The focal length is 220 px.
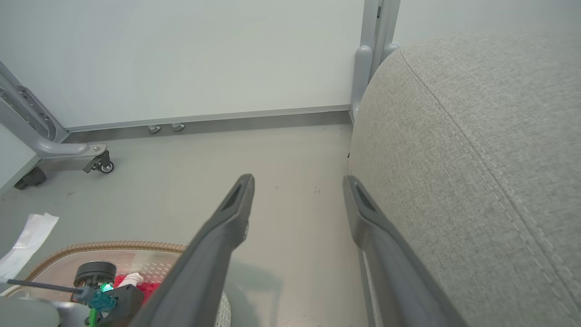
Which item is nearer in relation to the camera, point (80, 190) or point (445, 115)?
point (445, 115)

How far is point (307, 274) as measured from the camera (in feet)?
1.288

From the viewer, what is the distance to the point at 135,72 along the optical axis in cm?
55.4

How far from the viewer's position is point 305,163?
58.0cm

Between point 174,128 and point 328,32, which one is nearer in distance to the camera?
point 328,32

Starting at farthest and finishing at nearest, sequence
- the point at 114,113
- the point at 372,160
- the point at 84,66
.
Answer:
the point at 114,113 → the point at 84,66 → the point at 372,160

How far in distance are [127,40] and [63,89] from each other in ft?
0.895

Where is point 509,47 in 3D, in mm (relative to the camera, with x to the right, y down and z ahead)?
(199, -106, 192)

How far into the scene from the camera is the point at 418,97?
20.4cm

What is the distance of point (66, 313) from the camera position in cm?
21.1

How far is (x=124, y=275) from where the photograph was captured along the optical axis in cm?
34.7

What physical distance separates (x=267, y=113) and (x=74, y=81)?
0.520 m

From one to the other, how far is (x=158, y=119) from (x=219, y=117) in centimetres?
18.8

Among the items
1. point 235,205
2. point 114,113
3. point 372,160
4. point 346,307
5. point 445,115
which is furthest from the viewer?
point 114,113

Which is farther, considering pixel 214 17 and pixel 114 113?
pixel 114 113

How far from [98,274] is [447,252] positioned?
0.360m

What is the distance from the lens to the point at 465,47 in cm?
21.4

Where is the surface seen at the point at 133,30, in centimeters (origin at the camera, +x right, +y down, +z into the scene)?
(-35.4, -29.9, 48.4)

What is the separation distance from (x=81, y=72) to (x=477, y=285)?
82.9 cm

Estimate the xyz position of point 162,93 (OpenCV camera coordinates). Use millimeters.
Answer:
(-348, -188, 599)

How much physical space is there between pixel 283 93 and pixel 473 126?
1.632 feet

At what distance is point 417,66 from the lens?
23.0 cm

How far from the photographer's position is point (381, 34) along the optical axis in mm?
495
